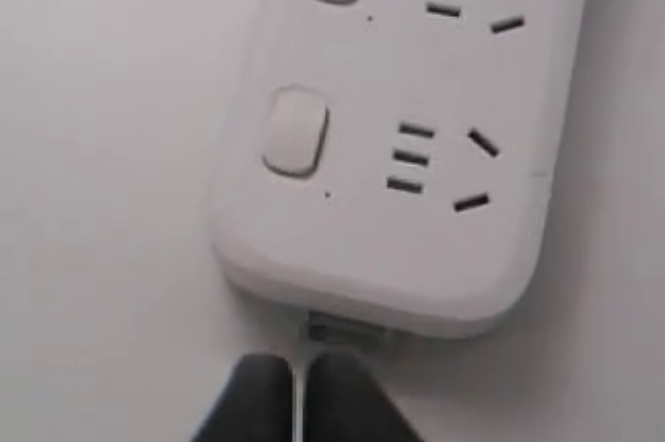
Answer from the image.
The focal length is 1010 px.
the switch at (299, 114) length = 2 centimeters
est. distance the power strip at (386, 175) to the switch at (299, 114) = 2 centimeters
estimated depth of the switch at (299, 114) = 21 centimeters
